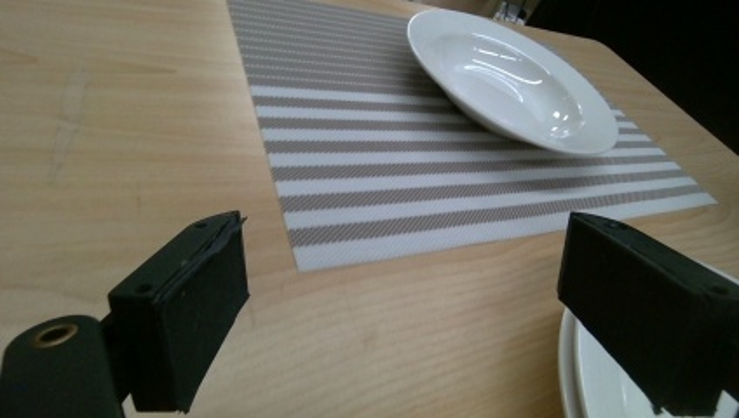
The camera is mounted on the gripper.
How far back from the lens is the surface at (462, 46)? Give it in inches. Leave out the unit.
15.0
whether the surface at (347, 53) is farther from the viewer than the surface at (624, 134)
No
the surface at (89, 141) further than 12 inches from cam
No
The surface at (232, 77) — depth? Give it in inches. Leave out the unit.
10.4
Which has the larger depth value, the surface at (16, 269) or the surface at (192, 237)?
surface at (16, 269)
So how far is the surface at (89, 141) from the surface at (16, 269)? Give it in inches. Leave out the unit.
3.0
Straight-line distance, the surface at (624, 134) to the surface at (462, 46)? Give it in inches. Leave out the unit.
8.6
